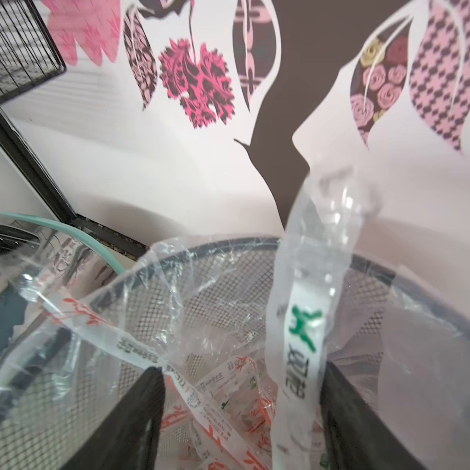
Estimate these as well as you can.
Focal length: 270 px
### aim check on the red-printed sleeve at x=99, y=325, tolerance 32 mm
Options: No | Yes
No

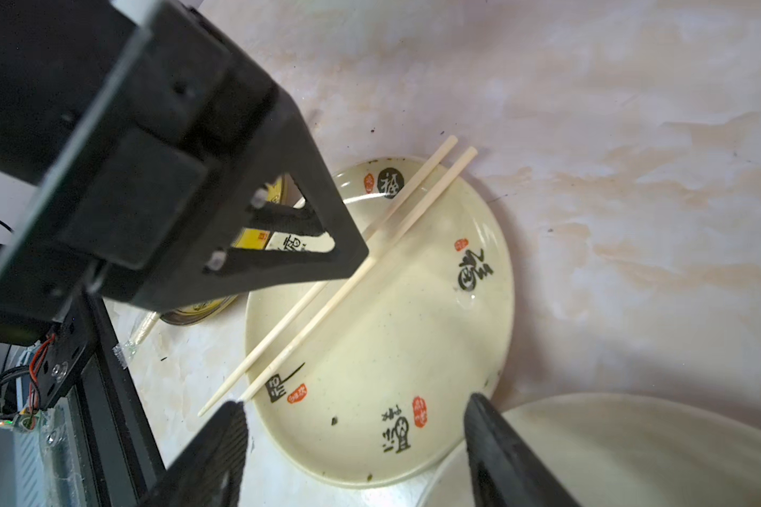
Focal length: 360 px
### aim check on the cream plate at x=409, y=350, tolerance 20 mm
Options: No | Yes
No

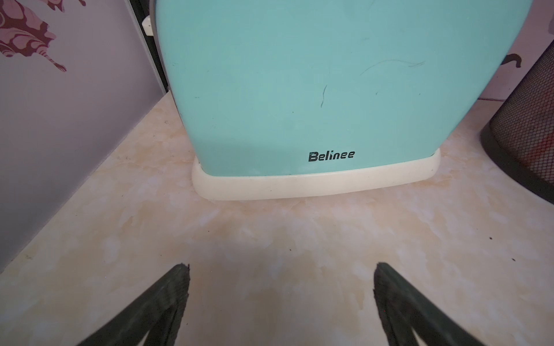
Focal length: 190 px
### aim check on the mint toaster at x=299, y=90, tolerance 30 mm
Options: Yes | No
No

